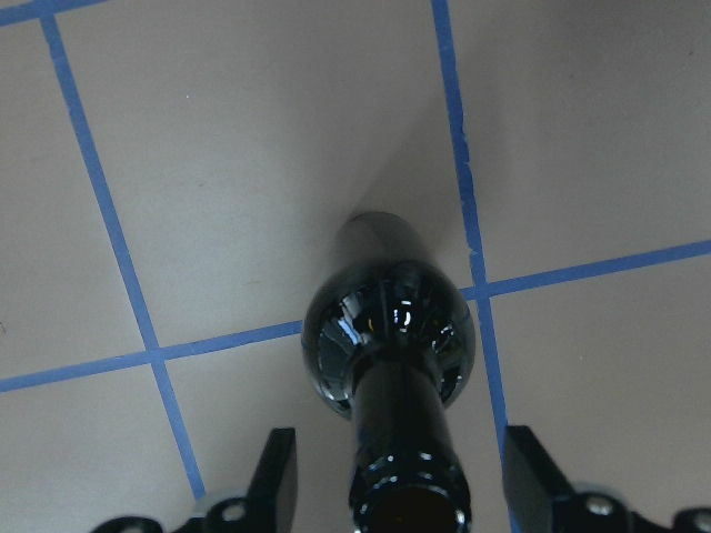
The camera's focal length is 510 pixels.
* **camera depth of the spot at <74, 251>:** 35.6 centimetres
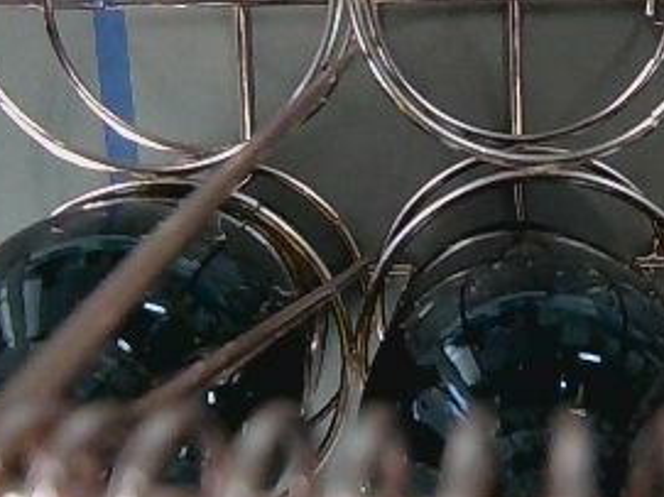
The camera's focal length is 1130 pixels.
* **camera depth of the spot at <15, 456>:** 14.5 centimetres
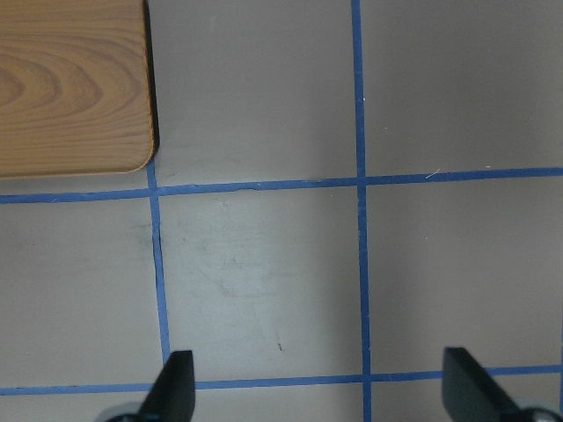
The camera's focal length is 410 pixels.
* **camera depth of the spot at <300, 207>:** 47.3 centimetres
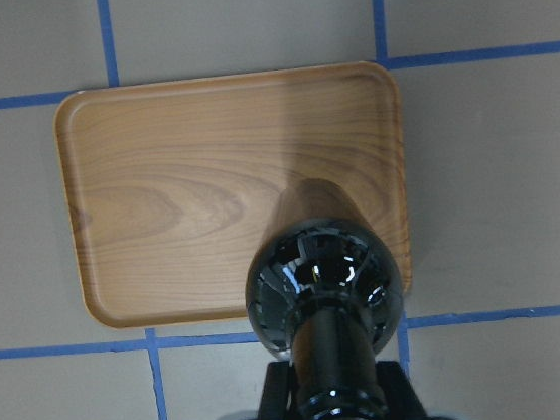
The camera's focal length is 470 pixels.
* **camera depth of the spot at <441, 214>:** 42.7 centimetres
